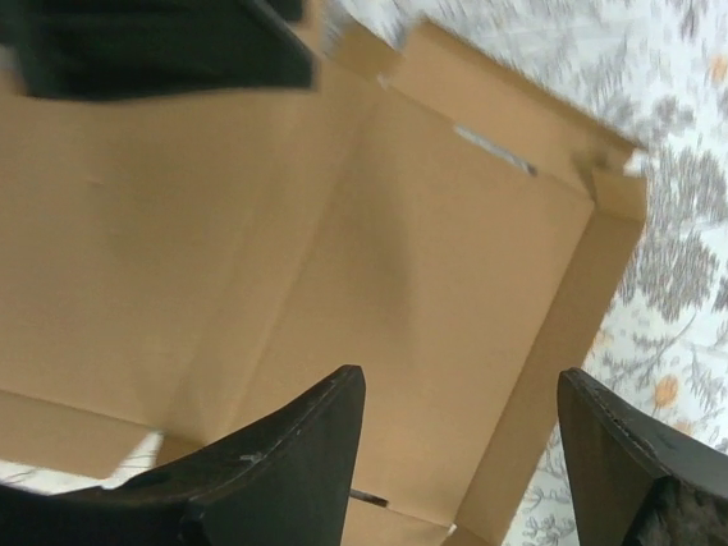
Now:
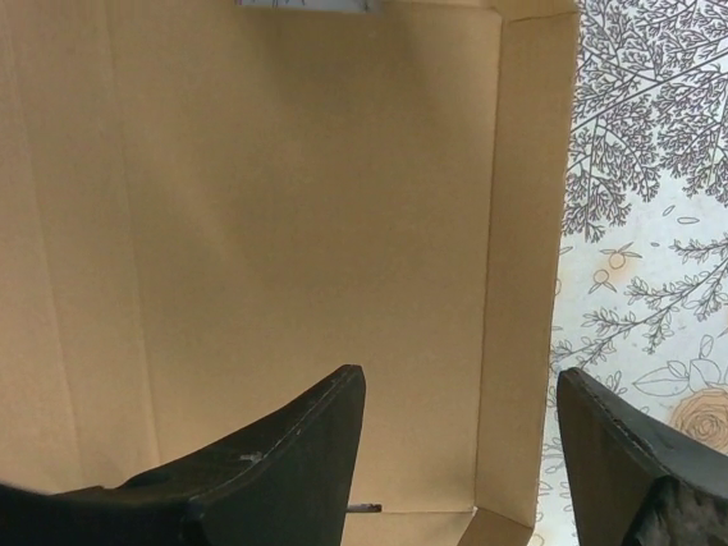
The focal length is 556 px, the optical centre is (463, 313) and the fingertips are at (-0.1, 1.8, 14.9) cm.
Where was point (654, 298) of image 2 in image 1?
[614, 367]
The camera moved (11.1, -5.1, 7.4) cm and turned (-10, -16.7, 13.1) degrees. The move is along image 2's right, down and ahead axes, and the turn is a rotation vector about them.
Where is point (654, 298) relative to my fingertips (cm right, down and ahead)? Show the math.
Match in image 1: (614, 367)
Lens distortion: small
Without the rotation = (614, 367) rotated by (10, 16.7, -13.1) degrees = (807, 209)
Disparity in x = 807 - 654 = 153 px
Pixels from centre = 807 - 463 = 344 px
Depth = (focal length × move right - pixels from centre × move ahead) / disparity = (556 × 11.1 - 344 × 7.4) / 153 = (6171.6 - 2545.6) / 153 = 3626 / 153 = 23.7 cm
Right of the camera = (x - centre x) × depth / focal length = (654 - 463) × 23.7 / 556 = 8.1 cm
Down from the camera = (y - centre y) × depth / focal length = (298 - 313) × 23.7 / 556 = -0.6 cm
Offset = (right, down, depth) - fingertips = (8.1, -0.6, 23.7) - (-0.1, 1.8, 14.9) = (8.2, -2.4, 8.8) cm
Would closing now pinch that exact spot? no
